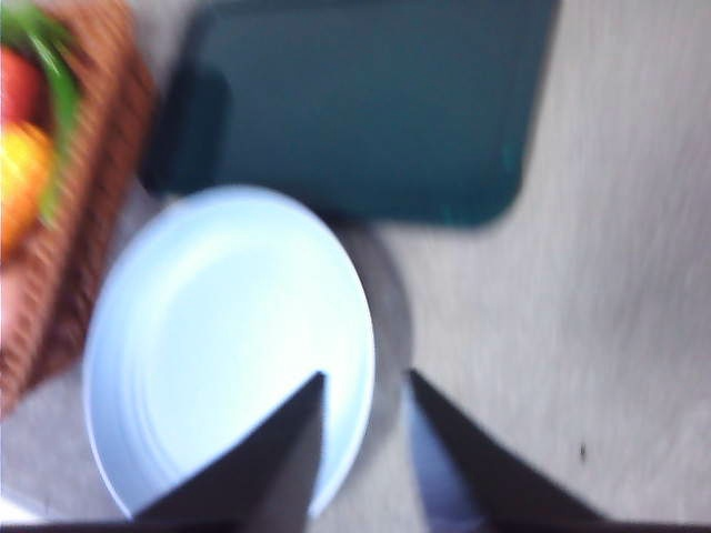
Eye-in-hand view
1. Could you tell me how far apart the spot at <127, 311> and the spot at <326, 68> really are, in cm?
19.2
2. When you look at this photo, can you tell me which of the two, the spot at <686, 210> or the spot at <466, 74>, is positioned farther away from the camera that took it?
spot at <466, 74>
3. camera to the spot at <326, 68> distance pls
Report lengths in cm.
30.3
